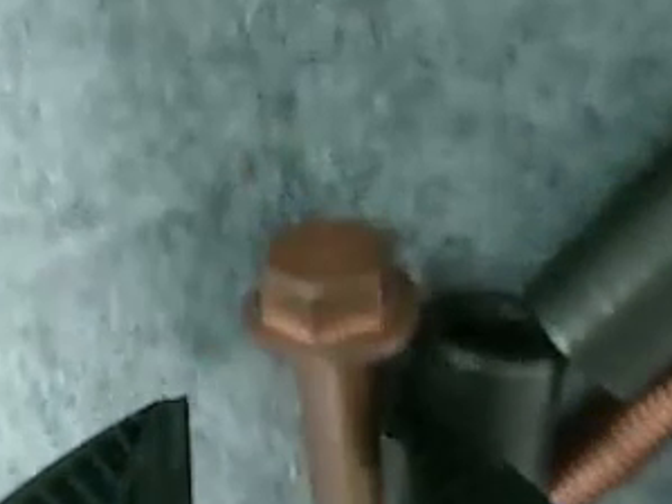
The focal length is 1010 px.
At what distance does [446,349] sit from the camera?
0.122 metres

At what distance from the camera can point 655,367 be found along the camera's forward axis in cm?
11.6

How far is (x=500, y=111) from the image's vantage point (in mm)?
120

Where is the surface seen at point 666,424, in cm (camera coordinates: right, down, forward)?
(4.1, 2.1, 13.0)

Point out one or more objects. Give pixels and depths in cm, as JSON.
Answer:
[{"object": "sleeve", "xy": [488, 381], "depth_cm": 12.0}]

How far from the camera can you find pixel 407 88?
0.118 m

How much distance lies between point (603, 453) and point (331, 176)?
0.165 ft

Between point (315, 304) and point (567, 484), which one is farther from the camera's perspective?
point (567, 484)

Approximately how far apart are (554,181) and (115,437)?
0.060m

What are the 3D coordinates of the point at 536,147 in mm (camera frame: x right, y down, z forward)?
(23, -12, 122)

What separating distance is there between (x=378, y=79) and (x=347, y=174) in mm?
12

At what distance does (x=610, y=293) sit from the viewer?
4.53 inches

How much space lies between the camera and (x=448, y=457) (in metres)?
0.116

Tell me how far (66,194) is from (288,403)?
0.132 feet

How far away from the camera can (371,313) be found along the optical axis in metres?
0.113

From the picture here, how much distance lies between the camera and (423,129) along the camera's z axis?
0.120 metres
